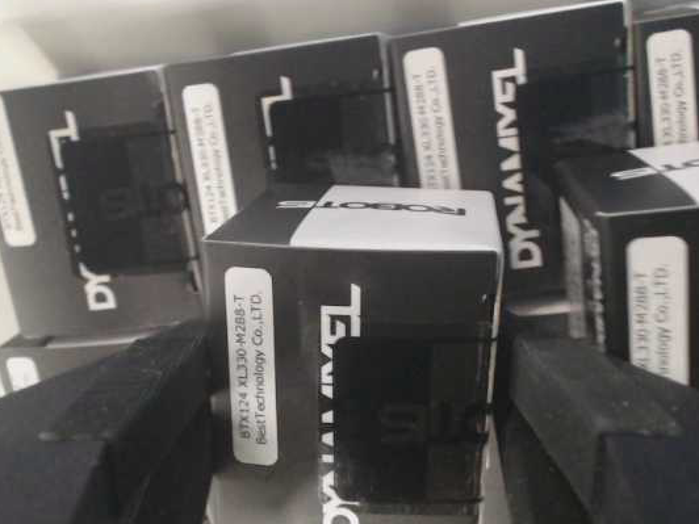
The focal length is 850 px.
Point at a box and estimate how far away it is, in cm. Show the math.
Location: (505, 95)
Edges: (507, 16), (539, 292)
Apparent size = √((539 − 507)² + (292 − 16)²) = 278 px
Actual size ≈ 5.8 cm
Depth = focal length × actual size ÷ apparent size = 850 × 5.8 ÷ 278 = 17.7 cm
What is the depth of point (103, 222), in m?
0.193
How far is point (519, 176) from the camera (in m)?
0.179
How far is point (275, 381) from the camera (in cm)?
14.2
